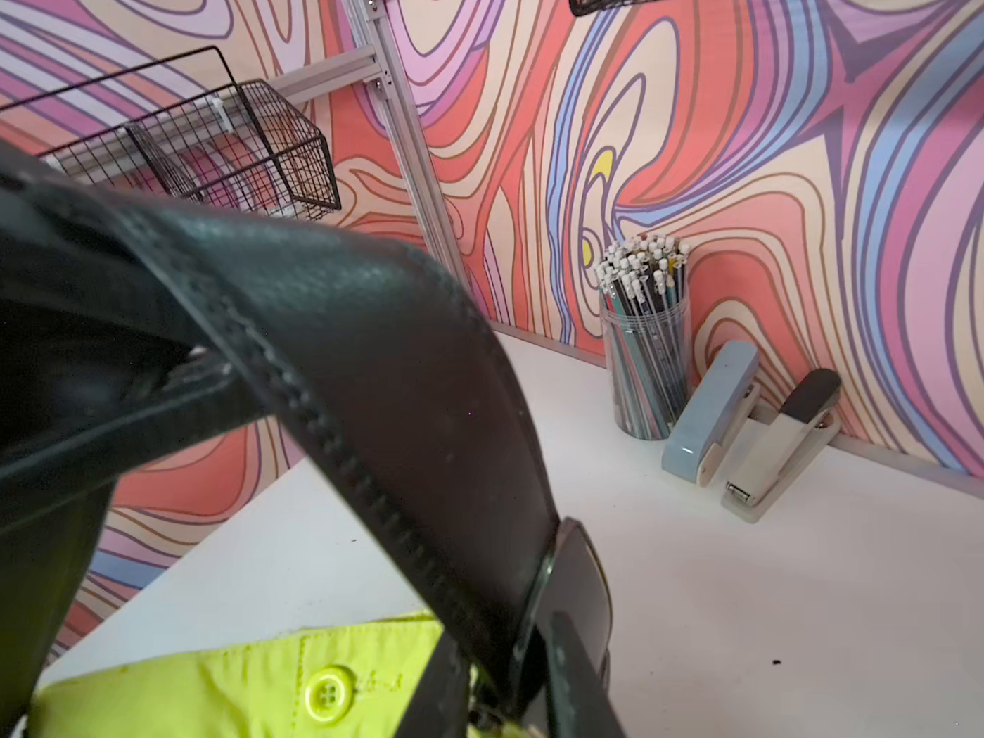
Q1. Would you disagree or agree with calling it a mistake to say the blue stapler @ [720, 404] is right of the gripper from the camera's view?
A1. disagree

Q2. Seen from the camera, would moving leftward make the gripper's sideways miss of the blue stapler worse?
A2. yes

